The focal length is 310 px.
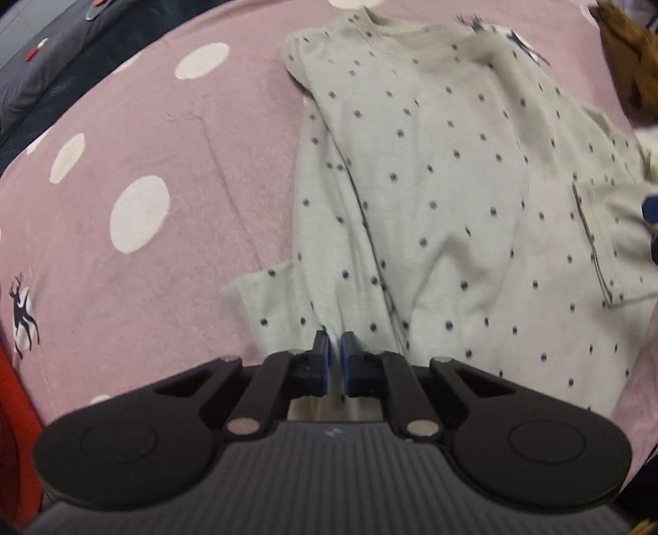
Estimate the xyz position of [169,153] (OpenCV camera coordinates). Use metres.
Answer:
(-0.149, -0.100, 0.238)

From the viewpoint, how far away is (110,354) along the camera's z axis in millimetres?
193

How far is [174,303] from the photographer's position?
0.203 meters

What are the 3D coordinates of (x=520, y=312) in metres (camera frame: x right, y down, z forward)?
(0.118, 0.031, 0.163)

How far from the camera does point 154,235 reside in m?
0.218

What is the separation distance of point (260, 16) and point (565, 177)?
39.0cm

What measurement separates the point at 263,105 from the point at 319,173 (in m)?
0.109

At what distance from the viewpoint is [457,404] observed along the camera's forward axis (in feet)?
0.227

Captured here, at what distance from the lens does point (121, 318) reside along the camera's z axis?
0.201m

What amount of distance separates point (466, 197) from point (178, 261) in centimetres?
20.9

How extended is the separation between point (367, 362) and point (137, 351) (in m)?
0.187

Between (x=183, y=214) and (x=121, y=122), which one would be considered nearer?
(x=183, y=214)

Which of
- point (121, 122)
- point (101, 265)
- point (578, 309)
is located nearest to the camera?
point (578, 309)

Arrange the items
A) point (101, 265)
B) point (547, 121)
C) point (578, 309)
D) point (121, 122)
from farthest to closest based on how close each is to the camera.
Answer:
1. point (121, 122)
2. point (101, 265)
3. point (547, 121)
4. point (578, 309)

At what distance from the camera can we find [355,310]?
0.552 feet

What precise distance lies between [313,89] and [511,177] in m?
0.153

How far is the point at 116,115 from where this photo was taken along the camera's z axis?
26.6 centimetres

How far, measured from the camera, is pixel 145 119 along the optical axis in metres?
0.255

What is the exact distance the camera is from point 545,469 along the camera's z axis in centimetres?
3.8

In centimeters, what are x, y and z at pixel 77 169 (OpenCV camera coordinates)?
(-29.4, -10.9, 24.8)

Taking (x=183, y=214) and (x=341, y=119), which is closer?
(x=341, y=119)

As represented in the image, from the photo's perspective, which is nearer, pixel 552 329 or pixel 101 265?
pixel 552 329

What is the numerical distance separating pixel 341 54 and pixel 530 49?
0.726ft
